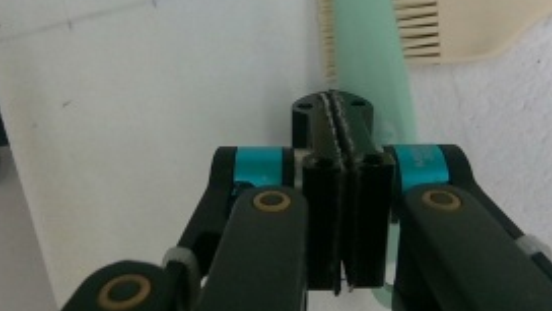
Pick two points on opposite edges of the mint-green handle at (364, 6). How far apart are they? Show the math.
True size ≈ 1.4 cm
Endpoints: (333, 13), (391, 1)
Size in pixels = √((391 − 333)² + (13 − 1)²) = 59 px
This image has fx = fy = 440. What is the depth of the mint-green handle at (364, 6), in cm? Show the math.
Depth = focal length × true size / size in pixels = 440 × 1.4 / 59 = 10.4 cm
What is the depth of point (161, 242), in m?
0.120
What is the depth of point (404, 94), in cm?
11.0
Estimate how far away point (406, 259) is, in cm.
7.4
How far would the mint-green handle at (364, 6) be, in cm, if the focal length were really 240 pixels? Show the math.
Depth = focal length × true size / size in pixels = 240 × 1.4 / 59 = 5.7 cm
